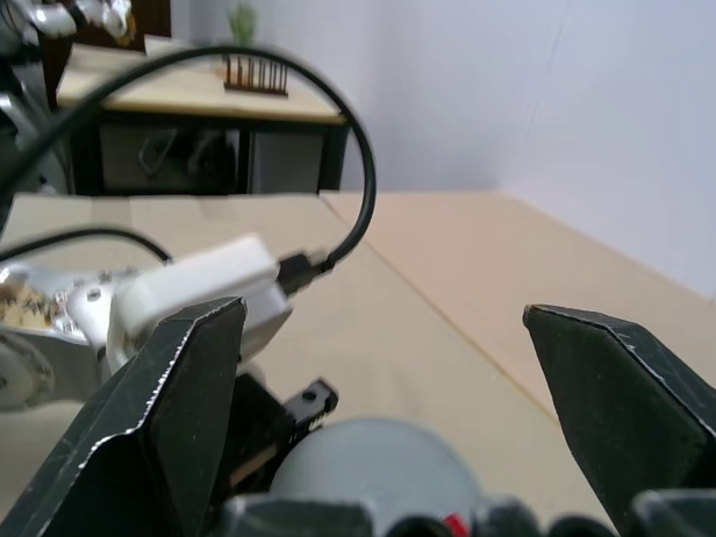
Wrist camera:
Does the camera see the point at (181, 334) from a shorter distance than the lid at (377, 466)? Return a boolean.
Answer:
True
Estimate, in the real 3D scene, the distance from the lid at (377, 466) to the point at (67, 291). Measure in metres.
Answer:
0.181
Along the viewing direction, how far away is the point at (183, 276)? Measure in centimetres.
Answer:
12.2
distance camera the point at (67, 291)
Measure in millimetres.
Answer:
213
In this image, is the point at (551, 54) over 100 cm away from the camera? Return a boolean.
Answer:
False
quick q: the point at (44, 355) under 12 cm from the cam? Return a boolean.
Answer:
False
